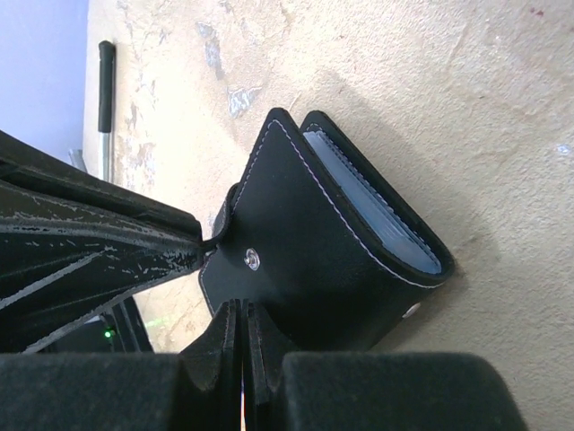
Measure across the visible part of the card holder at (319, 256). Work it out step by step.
Actual size ≈ 7.2 cm
Opposite edges: (239, 181), (381, 337)
Apparent size = √((381 - 239)² + (337 - 181)²) = 211 px
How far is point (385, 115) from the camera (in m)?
0.119
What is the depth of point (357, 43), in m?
0.125
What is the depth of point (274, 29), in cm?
15.9
